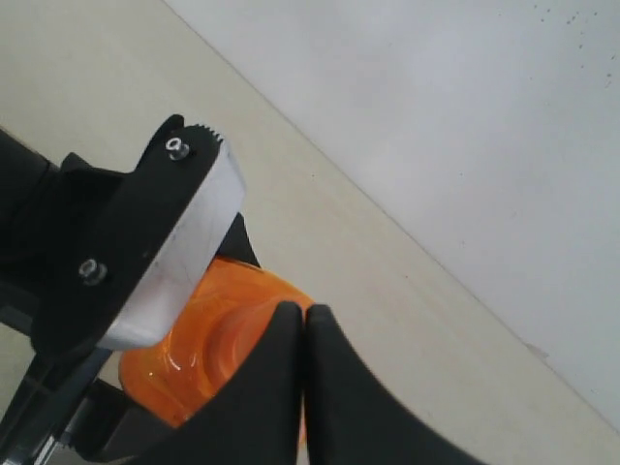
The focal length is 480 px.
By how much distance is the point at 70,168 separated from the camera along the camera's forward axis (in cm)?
15.7

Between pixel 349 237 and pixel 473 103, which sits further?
pixel 349 237

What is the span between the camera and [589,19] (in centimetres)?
33.8

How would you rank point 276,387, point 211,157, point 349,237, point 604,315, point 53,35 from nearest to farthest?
point 276,387 → point 211,157 → point 604,315 → point 349,237 → point 53,35

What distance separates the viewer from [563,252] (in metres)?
0.430

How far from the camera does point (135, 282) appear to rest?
0.379ft

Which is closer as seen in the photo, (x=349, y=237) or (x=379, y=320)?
(x=379, y=320)

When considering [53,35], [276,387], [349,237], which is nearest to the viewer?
[276,387]

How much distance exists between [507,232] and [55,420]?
1.357 feet

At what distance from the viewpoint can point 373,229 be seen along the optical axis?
0.557 meters

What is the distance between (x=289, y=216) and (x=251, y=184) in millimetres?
60

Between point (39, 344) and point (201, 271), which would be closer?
point (39, 344)

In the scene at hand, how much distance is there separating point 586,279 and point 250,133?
0.403 m

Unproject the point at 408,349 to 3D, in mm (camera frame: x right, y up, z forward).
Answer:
(97, -133, 465)

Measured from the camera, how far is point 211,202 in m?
0.137

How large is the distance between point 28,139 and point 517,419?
0.562 m

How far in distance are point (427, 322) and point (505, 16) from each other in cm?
29.1

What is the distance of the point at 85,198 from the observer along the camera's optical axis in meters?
0.151

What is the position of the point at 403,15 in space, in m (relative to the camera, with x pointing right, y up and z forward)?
(0.088, 0.182, 0.445)

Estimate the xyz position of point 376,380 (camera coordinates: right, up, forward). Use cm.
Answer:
(1.2, -2.9, 8.4)

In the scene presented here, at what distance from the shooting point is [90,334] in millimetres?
109

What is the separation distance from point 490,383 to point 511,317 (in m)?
0.079

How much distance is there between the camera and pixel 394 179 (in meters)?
0.543
